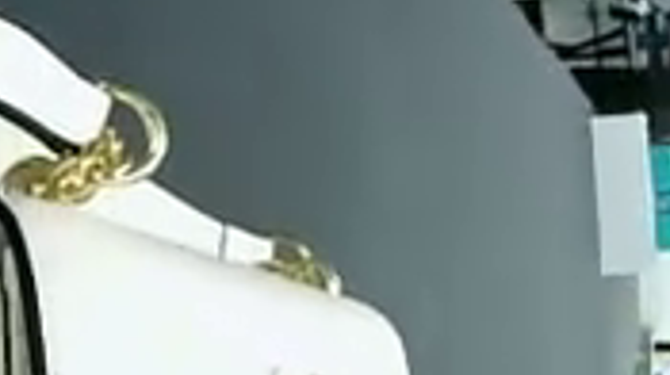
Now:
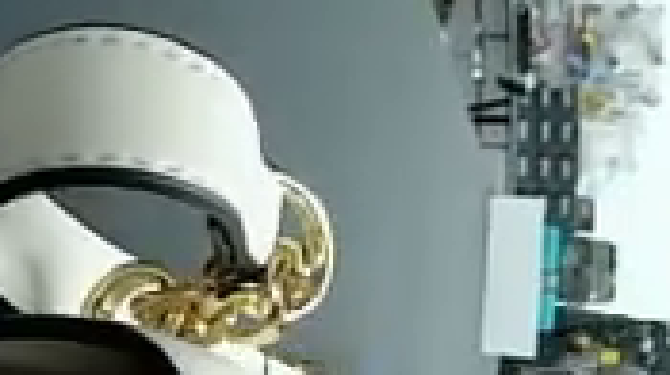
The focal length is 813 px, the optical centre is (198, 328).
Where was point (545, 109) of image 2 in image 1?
[662, 34]
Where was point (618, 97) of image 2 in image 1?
out of view
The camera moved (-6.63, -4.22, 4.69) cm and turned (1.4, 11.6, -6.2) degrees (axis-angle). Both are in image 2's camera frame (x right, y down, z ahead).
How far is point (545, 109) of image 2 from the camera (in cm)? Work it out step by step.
Match in image 1: (662, 34)
Lens distortion: too large to triangulate
Estimated depth ≈ 492.9 cm
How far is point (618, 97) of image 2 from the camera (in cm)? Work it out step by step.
Match in image 1: out of view, so can't triangulate
Estimated depth ≈ 485.1 cm
